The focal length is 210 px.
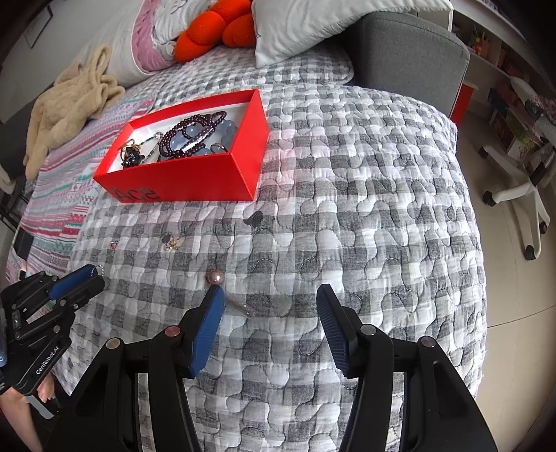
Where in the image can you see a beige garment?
(72, 104)

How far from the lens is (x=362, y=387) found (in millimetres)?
48

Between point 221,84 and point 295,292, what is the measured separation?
0.401m

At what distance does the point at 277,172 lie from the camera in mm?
188

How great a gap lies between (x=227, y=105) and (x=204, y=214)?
4.42 inches

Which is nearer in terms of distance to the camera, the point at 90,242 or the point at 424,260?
the point at 424,260

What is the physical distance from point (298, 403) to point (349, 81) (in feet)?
1.437

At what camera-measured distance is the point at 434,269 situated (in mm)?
127

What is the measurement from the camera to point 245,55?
40.5 cm

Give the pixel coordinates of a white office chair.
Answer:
(521, 194)

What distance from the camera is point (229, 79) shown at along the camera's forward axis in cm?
33.6

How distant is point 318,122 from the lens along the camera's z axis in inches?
8.28

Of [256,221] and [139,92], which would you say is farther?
[139,92]

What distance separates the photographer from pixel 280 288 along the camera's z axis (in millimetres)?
144

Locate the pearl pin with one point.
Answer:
[214,277]

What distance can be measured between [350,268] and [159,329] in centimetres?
15.5

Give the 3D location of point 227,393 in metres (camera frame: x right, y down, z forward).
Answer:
(-0.031, 0.108, 0.115)

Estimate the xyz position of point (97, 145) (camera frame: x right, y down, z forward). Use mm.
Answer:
(-520, -266, 436)

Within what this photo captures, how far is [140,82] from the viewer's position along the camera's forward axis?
0.590m

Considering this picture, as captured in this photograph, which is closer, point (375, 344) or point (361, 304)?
point (375, 344)
